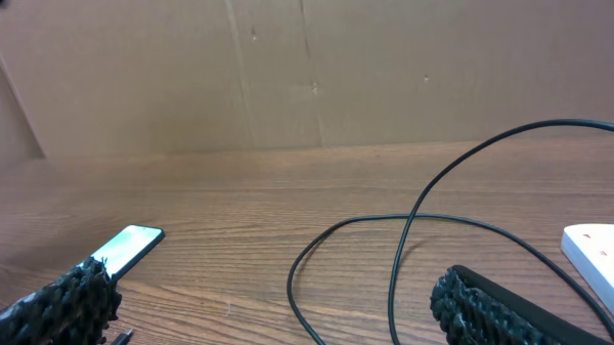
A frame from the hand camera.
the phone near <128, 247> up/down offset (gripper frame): Down: 22.3 centimetres
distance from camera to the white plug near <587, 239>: 29.0 centimetres
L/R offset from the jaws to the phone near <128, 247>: Left: 21.2 centimetres
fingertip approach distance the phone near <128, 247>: 28.3 centimetres
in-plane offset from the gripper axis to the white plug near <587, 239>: Right: 26.8 centimetres; down: 11.4 centimetres
